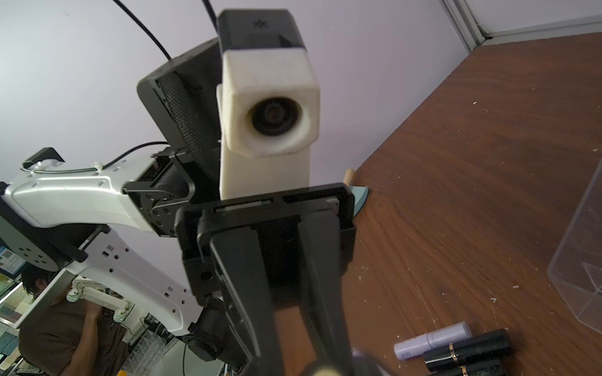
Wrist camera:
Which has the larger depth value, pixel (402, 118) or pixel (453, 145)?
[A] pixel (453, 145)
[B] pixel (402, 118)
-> B
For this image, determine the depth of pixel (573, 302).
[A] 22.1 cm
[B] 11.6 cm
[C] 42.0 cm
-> A
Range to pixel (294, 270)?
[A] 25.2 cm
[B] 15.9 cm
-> B
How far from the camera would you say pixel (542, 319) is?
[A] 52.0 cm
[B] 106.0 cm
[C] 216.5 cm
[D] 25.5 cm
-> D
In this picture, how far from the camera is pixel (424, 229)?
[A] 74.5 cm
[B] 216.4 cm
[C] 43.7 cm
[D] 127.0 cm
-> C
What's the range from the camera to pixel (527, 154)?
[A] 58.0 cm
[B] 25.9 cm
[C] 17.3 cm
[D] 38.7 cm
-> D
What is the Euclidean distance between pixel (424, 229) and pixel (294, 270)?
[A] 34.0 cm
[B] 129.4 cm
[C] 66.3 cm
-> A
